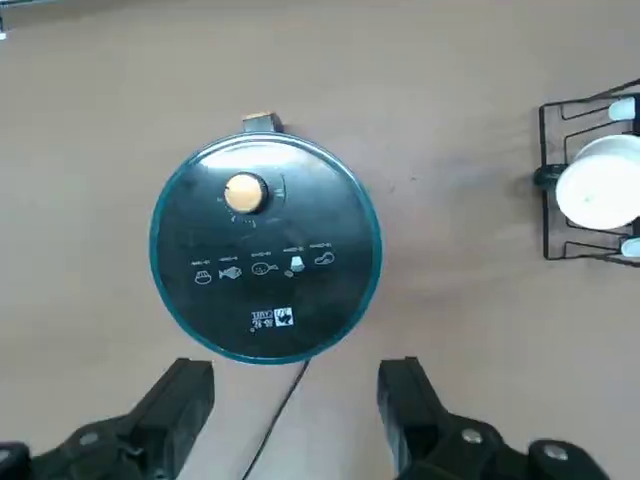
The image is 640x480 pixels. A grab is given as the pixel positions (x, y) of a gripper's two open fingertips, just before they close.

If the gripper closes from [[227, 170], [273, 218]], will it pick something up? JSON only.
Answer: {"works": true}

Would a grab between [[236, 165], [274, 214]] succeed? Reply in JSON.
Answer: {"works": true}

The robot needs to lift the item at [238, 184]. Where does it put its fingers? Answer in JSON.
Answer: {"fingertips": [[249, 225], [252, 162]]}

